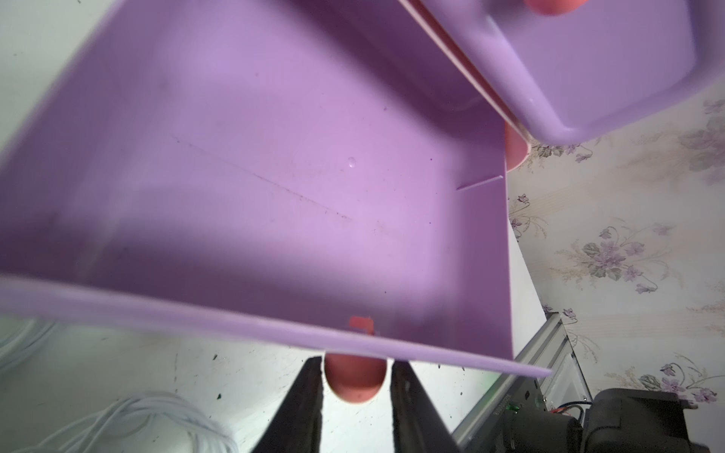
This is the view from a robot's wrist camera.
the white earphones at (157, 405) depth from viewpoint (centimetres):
13.0
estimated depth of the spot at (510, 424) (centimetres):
28.7
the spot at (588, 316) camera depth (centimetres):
49.4
